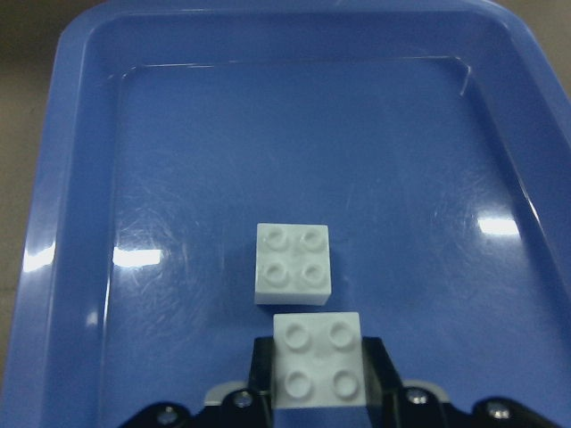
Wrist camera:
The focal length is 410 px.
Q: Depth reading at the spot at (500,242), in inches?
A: I'd estimate 8.3in.
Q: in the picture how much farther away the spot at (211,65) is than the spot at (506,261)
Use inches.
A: About 1.7in further away.
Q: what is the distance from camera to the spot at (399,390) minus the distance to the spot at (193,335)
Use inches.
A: Depth difference is -2.4in.
